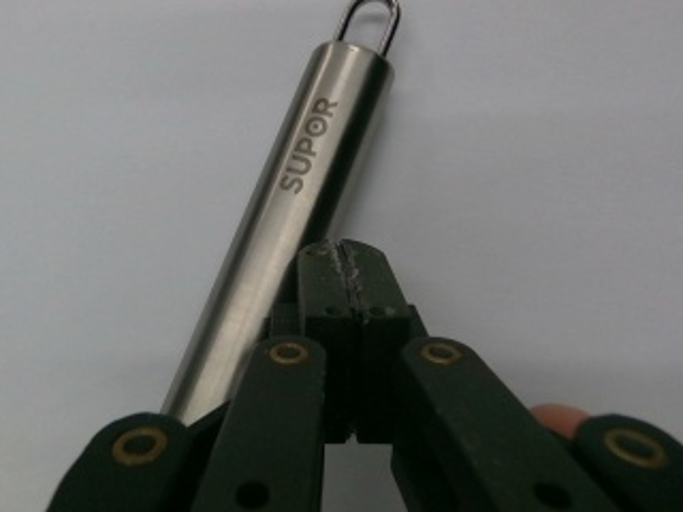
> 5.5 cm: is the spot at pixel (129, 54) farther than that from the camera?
Yes.
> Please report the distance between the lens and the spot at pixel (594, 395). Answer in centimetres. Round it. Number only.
11
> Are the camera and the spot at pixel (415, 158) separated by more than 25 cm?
No.
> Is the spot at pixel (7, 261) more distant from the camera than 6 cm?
Yes.
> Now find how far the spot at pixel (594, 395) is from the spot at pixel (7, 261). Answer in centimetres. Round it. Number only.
15
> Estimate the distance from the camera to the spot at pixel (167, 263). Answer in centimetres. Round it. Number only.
12
